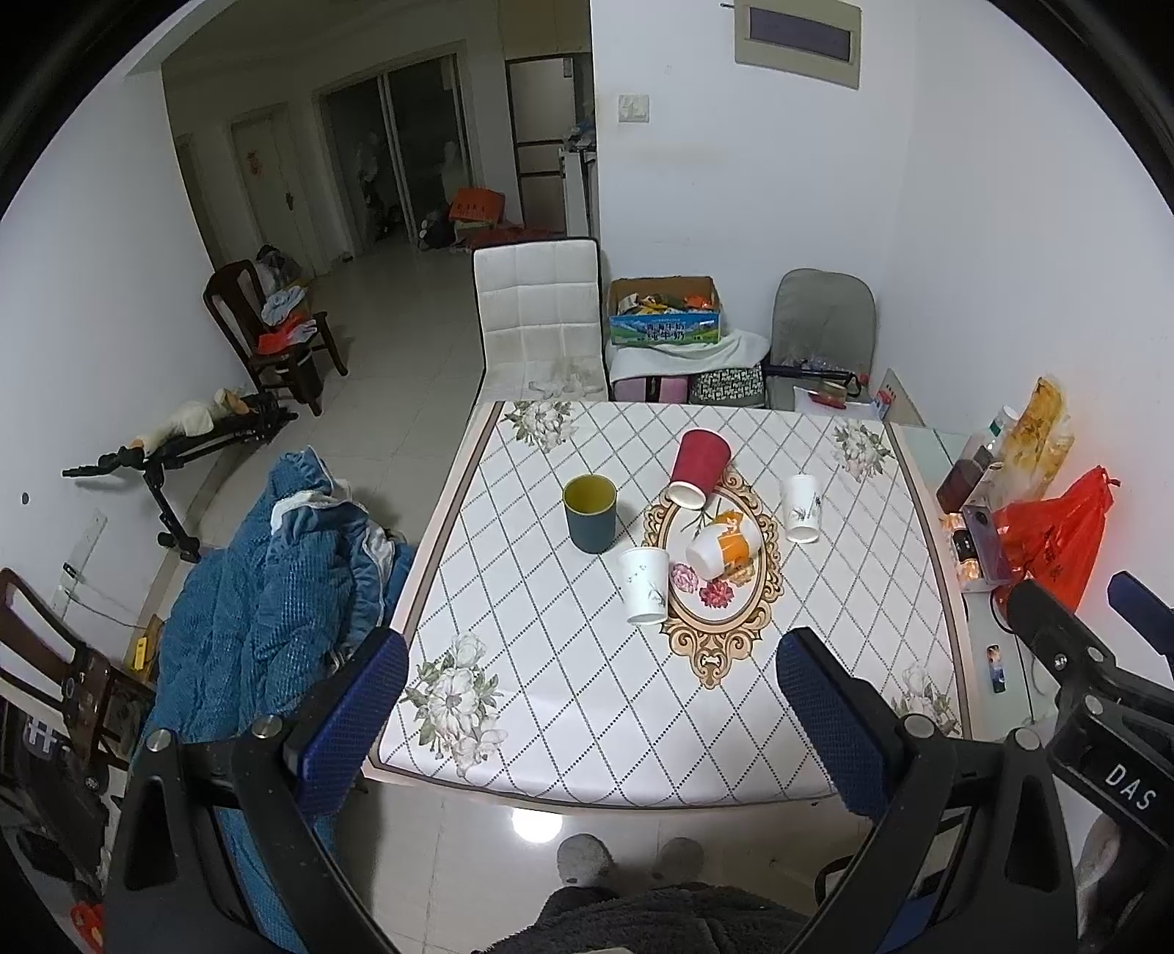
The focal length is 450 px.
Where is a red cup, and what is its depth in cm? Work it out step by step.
Location: (703, 455)
Endpoints: (689, 508), (711, 431)
Size in pixels = sqrt((711 - 689)**2 + (508 - 431)**2) = 80 px
Real size ~ 13.0 cm
Distance from the camera = focal length * real size / size in pixels = 450 * 13.0 / 80 = 73.1 cm
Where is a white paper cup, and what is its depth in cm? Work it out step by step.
Location: (642, 564)
Endpoints: (643, 547), (643, 624)
Size in pixels = 624 - 547 = 77 px
Real size ~ 10.1 cm
Distance from the camera = focal length * real size / size in pixels = 450 * 10.1 / 77 = 59.0 cm
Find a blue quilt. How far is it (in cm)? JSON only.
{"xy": [263, 610], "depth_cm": 84.8}
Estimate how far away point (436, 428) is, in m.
1.974
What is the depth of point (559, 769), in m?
0.469
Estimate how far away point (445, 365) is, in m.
2.308
